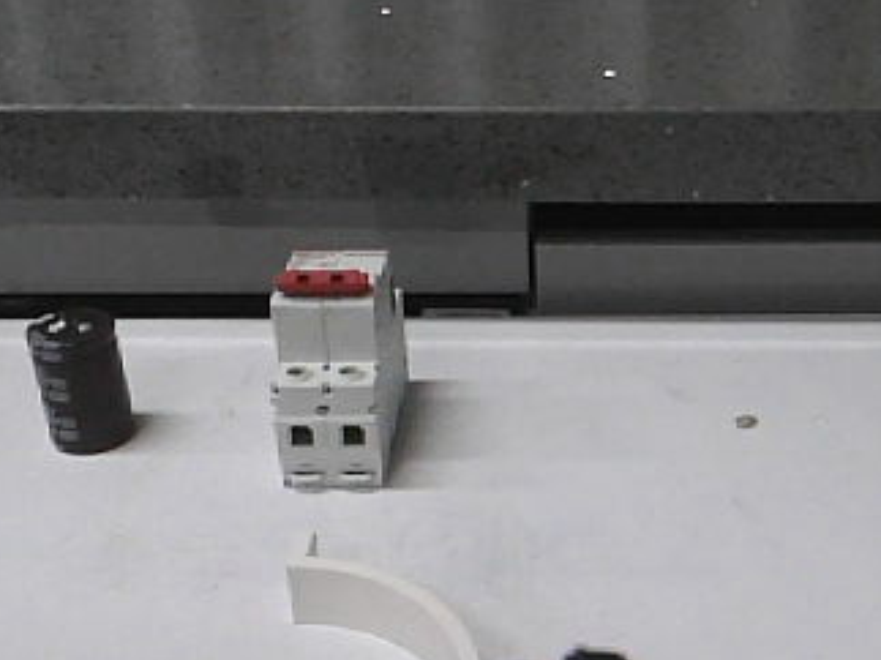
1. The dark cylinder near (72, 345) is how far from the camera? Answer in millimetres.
470 millimetres.
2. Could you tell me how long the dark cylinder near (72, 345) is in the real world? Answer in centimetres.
5.2 centimetres.
